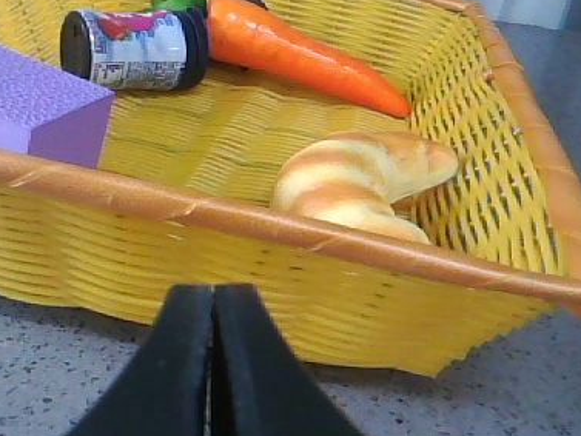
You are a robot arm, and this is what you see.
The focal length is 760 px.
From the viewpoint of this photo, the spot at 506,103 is 367 mm away.
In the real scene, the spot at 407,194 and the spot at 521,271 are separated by 137 mm, point to point.
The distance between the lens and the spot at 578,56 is 690 mm.
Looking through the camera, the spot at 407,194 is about 351 mm away.
